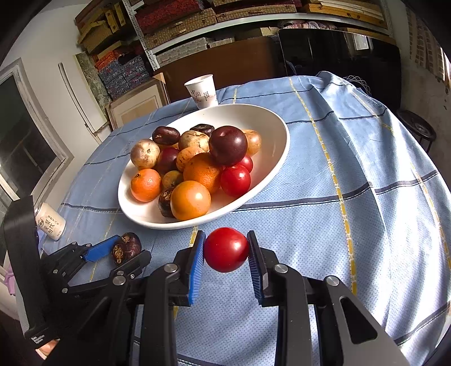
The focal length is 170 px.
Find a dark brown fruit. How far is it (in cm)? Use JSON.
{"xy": [227, 144], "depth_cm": 15.3}
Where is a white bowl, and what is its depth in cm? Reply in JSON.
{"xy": [273, 122], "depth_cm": 22.9}
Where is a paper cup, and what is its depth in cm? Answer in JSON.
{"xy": [201, 88], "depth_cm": 35.2}
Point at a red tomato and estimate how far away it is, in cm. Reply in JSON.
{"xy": [226, 248], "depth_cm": 10.4}
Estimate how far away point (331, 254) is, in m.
0.125
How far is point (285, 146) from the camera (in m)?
0.174
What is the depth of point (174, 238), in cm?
18.3
